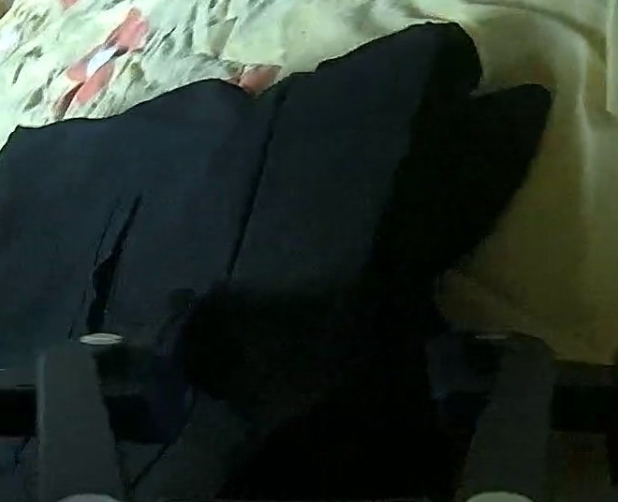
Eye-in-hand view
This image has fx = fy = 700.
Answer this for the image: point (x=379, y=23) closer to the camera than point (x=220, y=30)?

yep

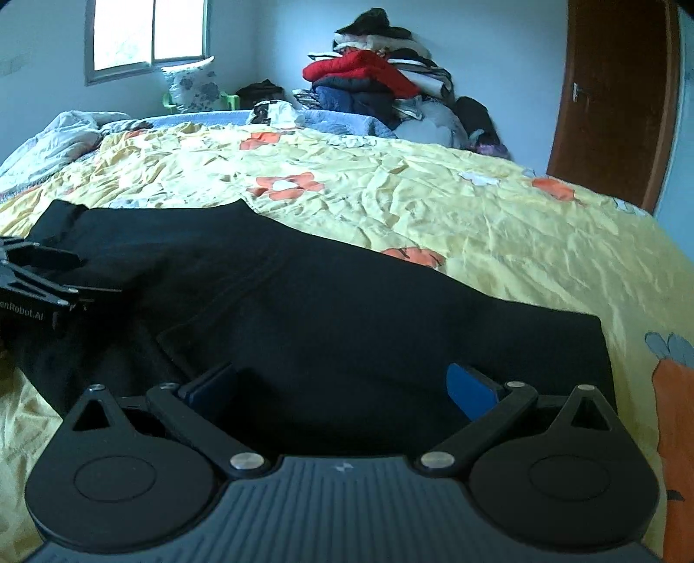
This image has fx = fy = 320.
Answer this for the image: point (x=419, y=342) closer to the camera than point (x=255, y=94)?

yep

